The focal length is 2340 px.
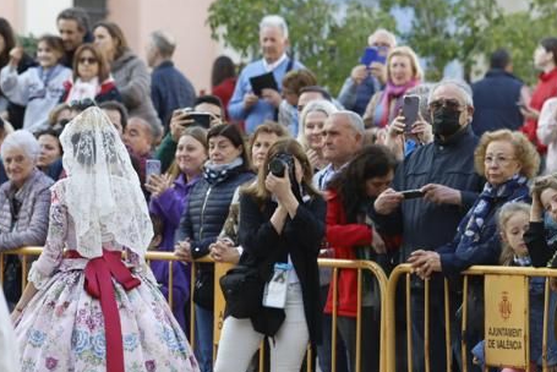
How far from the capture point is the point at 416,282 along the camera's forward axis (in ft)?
42.5

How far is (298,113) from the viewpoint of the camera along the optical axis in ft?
57.2

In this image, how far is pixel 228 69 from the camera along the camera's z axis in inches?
816

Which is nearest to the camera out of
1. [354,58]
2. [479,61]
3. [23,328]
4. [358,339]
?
[23,328]

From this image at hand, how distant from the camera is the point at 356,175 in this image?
13.2 m

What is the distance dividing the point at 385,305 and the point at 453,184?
78 cm

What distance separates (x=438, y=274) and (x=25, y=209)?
2.99 m

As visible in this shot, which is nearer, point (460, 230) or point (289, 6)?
point (460, 230)

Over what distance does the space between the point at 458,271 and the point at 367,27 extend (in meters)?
15.3

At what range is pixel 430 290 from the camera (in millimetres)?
12862

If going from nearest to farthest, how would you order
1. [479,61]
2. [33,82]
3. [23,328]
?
[23,328], [33,82], [479,61]

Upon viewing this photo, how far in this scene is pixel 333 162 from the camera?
533 inches

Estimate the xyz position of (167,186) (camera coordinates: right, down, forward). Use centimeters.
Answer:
(-70, 0, 1461)

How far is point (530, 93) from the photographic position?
21117 mm

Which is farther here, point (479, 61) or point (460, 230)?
point (479, 61)

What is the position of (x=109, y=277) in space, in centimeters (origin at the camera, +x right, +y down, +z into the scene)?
(-80, 43, 1112)

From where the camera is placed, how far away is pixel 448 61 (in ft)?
100

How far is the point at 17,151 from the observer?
46.9 feet

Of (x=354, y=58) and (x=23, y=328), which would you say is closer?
(x=23, y=328)

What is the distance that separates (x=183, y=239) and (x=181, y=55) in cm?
1600

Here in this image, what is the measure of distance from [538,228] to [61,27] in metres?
6.68

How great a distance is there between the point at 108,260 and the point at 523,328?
2.39 metres

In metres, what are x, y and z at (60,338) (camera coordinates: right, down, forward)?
(-1.02, 0.71, 10.95)
